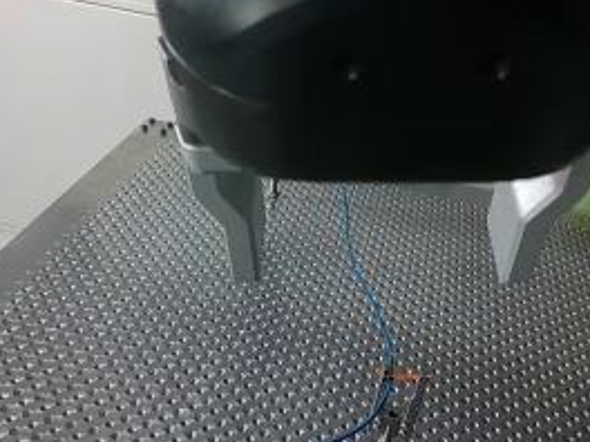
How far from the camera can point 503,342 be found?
2.448 feet

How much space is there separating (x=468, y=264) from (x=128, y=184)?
471 mm

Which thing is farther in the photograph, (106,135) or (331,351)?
(106,135)

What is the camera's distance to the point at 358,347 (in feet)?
2.342

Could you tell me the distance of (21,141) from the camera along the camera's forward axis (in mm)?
1804

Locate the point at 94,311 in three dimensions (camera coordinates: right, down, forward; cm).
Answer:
(-20.8, 9.4, 71.8)

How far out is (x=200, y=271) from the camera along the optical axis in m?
0.798

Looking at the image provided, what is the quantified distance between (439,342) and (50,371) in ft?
1.297

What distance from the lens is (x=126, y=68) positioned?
1622 mm

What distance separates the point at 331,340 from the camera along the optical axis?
71.8 centimetres

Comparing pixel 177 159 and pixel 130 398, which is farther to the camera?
pixel 177 159

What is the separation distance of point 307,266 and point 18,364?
0.336 m

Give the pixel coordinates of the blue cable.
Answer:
[363, 282]

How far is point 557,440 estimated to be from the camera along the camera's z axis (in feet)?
2.073

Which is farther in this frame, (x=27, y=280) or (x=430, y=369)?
(x=27, y=280)

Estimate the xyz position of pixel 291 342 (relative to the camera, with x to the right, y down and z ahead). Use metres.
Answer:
(-0.003, 0.128, 0.709)

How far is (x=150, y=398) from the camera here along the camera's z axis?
2.050 ft

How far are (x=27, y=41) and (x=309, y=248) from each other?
111.2cm
